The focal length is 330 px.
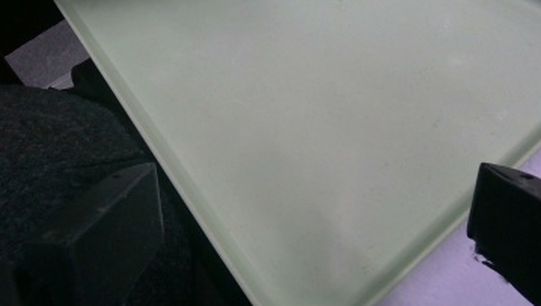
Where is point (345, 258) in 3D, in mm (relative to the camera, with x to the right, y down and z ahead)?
(38, 53, 161)

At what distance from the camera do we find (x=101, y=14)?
292mm

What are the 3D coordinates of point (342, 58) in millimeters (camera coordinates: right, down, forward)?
(50, -65, 222)

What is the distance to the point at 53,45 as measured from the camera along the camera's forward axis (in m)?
1.380

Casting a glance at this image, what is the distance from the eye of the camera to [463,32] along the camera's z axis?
0.214 metres

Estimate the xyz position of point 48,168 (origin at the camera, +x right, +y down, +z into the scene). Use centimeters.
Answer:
(-12.6, 0.9, 19.0)

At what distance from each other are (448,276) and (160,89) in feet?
0.696

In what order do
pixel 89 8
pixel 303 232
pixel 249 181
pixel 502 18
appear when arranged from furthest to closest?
pixel 89 8 → pixel 502 18 → pixel 249 181 → pixel 303 232

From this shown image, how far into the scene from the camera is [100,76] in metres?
0.347

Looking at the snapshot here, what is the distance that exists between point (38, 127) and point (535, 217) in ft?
0.830

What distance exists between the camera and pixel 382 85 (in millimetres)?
206

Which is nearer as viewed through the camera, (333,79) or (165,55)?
(333,79)

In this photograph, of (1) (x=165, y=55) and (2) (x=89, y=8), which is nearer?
(1) (x=165, y=55)

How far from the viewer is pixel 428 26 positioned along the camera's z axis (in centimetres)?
22.2

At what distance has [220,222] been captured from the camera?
0.181 m

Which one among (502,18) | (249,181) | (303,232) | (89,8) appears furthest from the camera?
(89,8)

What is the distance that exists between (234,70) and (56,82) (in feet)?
4.401

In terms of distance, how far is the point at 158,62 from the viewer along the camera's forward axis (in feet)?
0.824

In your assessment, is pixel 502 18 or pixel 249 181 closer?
pixel 249 181

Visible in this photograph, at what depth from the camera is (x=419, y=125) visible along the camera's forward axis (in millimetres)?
188

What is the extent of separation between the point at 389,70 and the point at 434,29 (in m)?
0.048

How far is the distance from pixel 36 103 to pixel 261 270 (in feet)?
0.779

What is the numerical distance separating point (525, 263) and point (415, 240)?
86 mm
